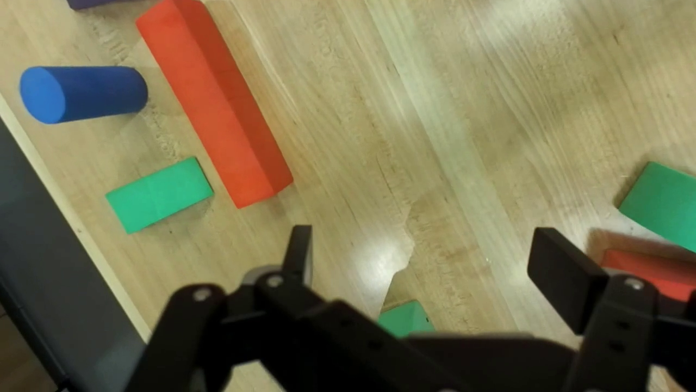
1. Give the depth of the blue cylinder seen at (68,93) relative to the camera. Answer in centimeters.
26.6
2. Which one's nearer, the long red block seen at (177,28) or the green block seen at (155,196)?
long red block
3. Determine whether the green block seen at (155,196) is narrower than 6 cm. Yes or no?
yes
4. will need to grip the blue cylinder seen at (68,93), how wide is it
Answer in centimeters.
3.7
